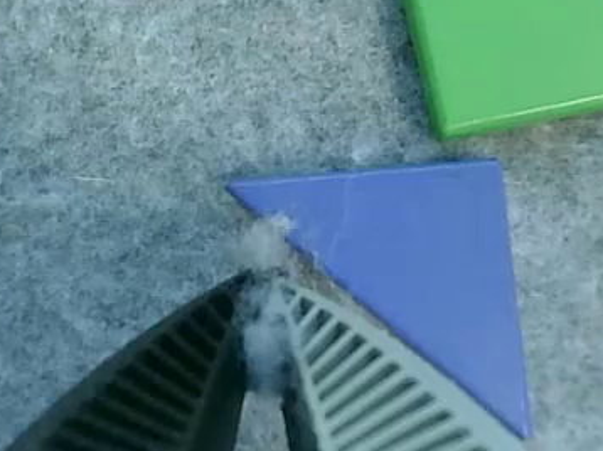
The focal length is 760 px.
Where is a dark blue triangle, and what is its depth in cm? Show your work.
Location: (411, 236)
Edges: (375, 314), (499, 170)
Apparent size = √((499 - 375)² + (314 - 170)²) = 190 px
Real size ≈ 3.2 cm
Depth = focal length × real size / apparent size = 760 × 3.2 / 190 = 12.8 cm
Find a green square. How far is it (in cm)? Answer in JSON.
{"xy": [517, 21], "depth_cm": 13.0}
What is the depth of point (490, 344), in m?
0.124
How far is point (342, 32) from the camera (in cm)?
14.1
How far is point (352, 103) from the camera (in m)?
0.140
